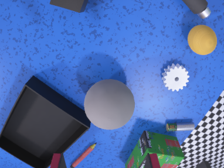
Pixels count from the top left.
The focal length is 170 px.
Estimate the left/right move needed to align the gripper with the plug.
right 0.106 m
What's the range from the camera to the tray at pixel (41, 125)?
0.290 m
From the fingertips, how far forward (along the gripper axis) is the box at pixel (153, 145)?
0.106 m
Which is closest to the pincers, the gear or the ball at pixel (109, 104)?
the ball
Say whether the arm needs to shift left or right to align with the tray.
left
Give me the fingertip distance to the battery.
0.194 m
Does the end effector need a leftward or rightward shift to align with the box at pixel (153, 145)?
right
